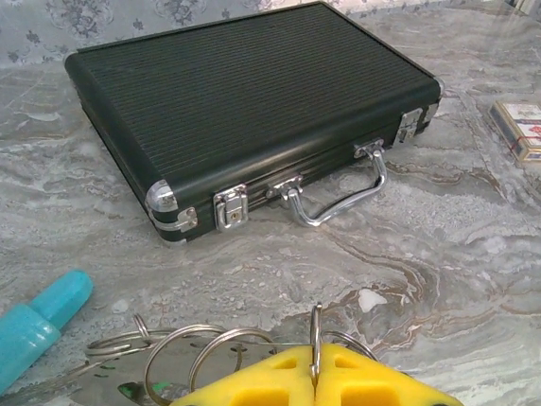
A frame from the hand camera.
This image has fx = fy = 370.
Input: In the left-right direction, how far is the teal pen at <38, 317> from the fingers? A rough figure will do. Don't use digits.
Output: sixteen centimetres to the left
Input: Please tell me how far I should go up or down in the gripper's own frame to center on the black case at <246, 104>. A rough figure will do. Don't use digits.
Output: three centimetres up
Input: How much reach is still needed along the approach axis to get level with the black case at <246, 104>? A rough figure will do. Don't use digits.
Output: twenty-five centimetres
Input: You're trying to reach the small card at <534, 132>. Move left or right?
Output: right
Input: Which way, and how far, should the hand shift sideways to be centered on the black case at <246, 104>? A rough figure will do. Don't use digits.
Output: five centimetres to the left
